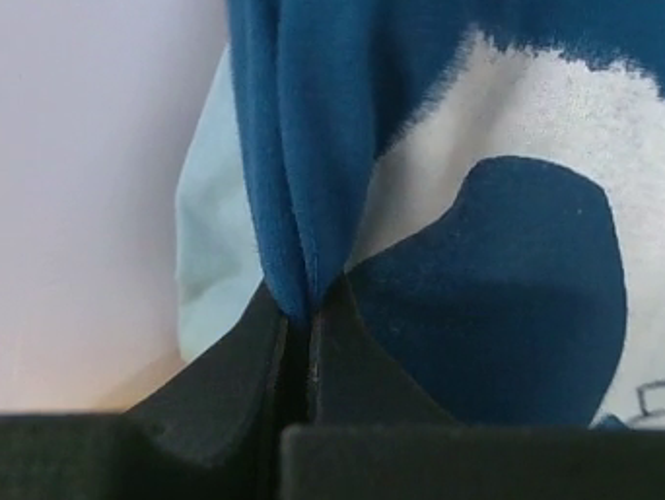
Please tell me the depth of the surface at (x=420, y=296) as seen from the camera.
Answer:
Around 183 millimeters.
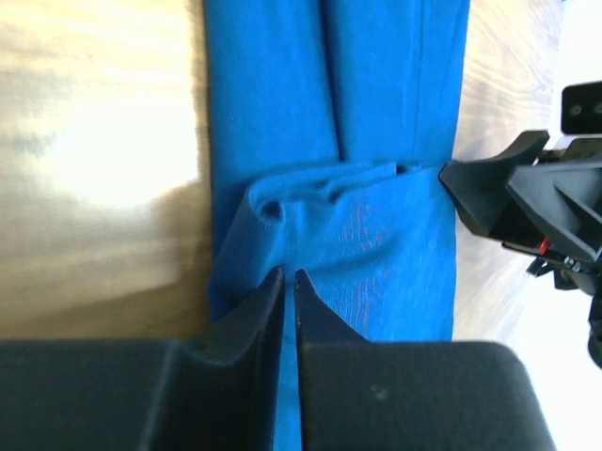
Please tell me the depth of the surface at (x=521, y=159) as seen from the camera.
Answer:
Around 289 millimeters.
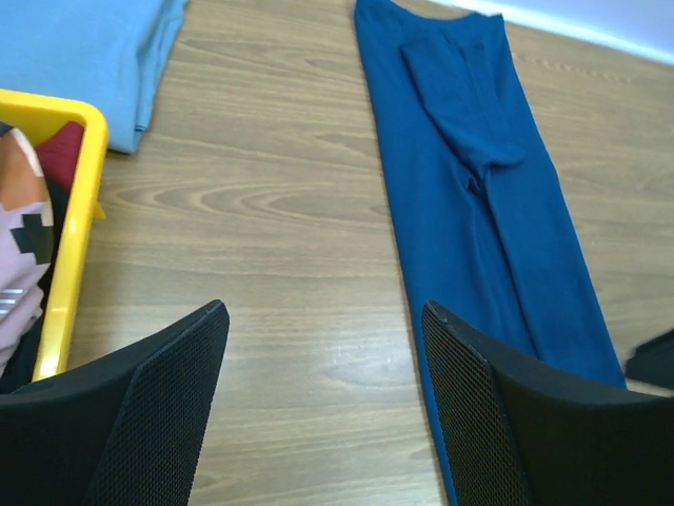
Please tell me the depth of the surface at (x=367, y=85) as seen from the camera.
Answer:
Around 441 millimeters.
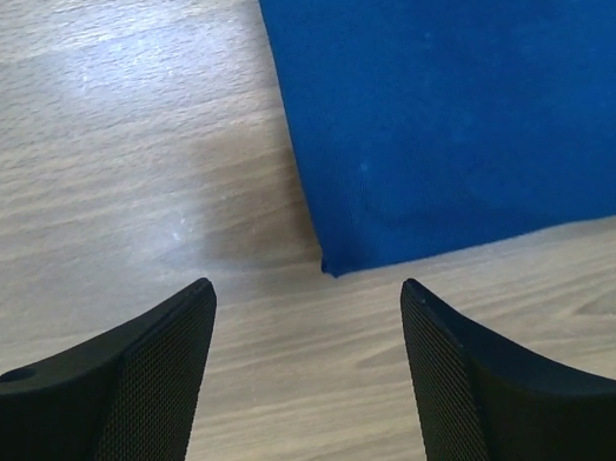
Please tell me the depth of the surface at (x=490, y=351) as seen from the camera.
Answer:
Around 85 millimeters.
